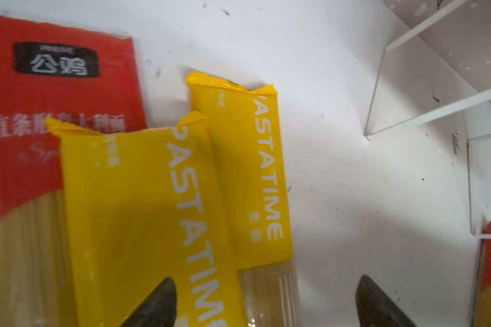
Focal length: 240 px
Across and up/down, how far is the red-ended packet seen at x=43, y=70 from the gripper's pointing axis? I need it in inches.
The gripper should go 5.1in to the left and 2.5in up.

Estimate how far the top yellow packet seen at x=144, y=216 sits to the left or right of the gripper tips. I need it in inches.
Something like 2.6in to the left.

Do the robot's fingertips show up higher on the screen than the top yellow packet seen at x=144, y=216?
No.

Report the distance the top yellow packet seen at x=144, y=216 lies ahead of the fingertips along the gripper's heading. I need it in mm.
Around 44mm forward.

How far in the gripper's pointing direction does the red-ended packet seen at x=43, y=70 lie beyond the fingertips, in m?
Close to 0.087m.

